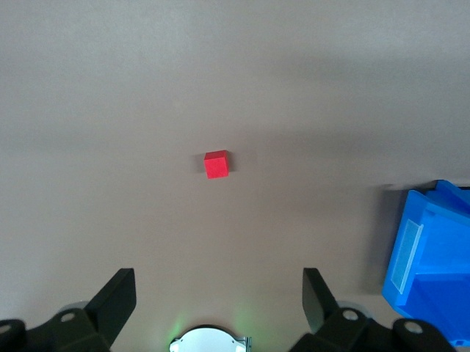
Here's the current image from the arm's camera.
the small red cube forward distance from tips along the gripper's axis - 11.8 inches
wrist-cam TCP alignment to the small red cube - 0.9 inches to the left, 2.6 inches up
